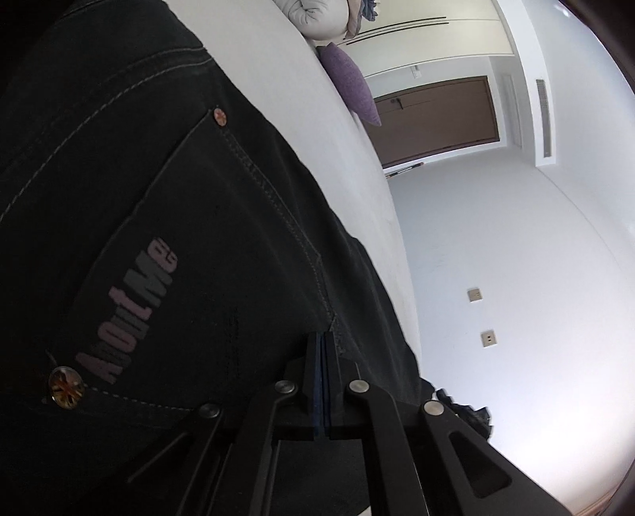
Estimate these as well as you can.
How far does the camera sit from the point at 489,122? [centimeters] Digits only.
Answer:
214.2
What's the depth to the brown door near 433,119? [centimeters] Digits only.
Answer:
236.2
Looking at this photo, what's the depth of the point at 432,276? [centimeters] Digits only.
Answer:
181.4
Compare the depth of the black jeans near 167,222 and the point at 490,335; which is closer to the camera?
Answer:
black jeans near 167,222
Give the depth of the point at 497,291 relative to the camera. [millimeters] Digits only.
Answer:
1456
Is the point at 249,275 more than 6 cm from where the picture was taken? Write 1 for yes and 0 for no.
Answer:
1
